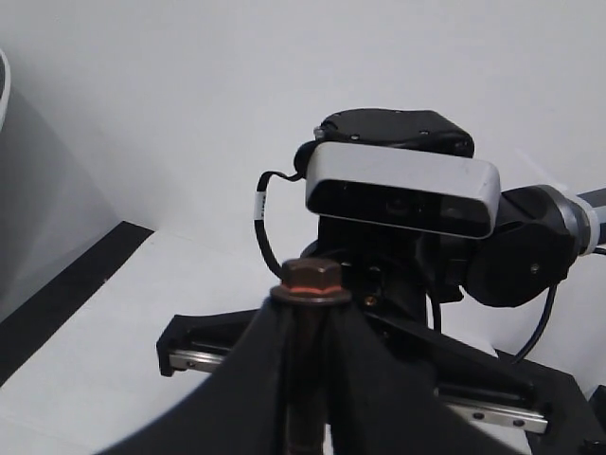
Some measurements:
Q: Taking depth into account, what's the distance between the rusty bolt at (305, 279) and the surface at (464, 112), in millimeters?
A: ~548 mm
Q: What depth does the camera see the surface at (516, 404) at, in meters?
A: ~0.173 m
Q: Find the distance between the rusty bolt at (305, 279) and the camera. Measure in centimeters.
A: ~10.4 cm
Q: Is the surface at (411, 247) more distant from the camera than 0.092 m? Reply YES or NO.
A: YES
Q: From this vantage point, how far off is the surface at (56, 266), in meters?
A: ~0.784 m
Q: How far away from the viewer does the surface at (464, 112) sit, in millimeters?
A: ~594 mm
